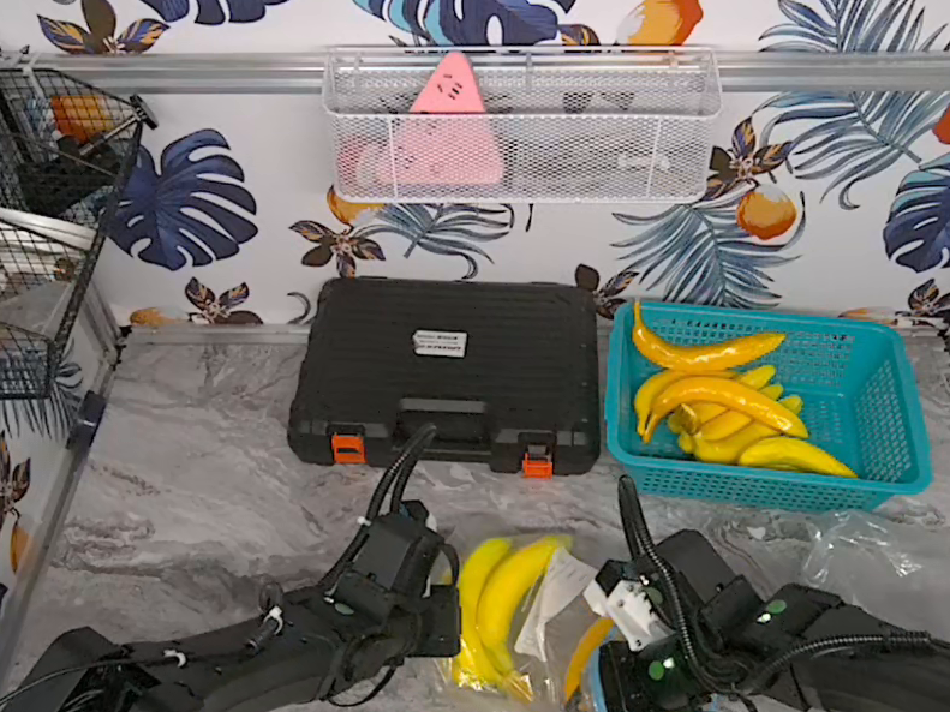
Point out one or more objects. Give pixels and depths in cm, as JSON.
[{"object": "black plastic tool case", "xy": [438, 375], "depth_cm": 110.3}]
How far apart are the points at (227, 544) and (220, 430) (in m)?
0.175
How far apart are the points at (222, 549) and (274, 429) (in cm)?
17.8
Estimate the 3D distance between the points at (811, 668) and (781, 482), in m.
0.427
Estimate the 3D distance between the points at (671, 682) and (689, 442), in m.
0.388
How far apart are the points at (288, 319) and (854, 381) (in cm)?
76.9
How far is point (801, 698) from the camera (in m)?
0.622
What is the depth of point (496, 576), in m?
0.915
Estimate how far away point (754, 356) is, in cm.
113.0
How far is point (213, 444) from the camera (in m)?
1.125
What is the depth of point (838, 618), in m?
0.629
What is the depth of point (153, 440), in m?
1.135
